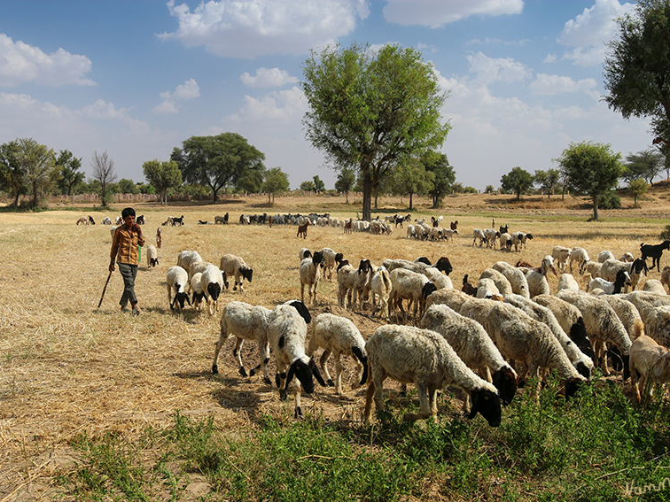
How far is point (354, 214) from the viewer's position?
61.5m

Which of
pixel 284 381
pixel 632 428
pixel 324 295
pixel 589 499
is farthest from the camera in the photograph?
pixel 324 295

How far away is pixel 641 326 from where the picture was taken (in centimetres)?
778

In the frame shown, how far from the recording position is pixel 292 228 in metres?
36.8

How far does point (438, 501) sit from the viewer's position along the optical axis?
4125mm

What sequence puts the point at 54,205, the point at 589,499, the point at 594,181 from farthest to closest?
the point at 54,205, the point at 594,181, the point at 589,499

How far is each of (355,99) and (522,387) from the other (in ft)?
108

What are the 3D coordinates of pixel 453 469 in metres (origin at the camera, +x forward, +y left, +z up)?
(4.50, -1.23, -2.28)

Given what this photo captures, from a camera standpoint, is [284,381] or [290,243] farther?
[290,243]

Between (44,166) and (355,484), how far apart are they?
63082 mm

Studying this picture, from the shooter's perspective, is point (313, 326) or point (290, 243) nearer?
point (313, 326)

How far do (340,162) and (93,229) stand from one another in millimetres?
21596

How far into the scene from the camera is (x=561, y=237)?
97.9 ft

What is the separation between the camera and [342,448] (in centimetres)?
455

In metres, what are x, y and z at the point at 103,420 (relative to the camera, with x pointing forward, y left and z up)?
(5.12, 2.82, -2.07)

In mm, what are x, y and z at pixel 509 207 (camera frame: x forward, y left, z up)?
(79345, -31855, 7968)

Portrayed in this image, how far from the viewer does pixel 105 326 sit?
8.69 meters

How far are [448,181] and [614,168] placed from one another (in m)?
31.5

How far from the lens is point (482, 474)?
4327mm

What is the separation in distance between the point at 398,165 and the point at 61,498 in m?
38.8

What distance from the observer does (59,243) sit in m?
22.1

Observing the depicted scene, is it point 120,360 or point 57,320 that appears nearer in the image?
point 120,360

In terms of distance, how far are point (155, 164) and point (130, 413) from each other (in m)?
78.1
